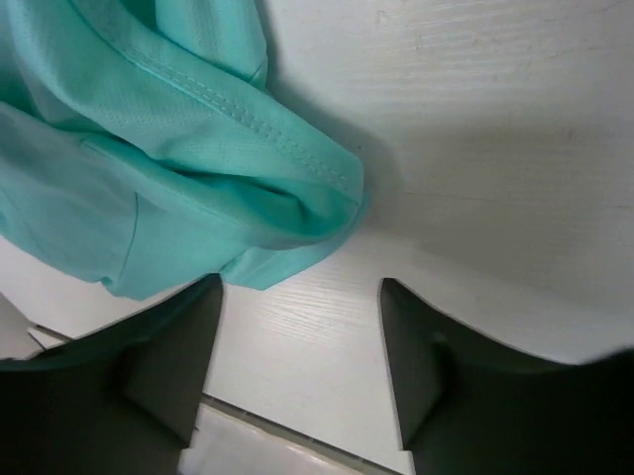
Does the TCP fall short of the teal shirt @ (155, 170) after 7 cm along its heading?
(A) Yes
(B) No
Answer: B
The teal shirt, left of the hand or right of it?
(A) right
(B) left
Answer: B
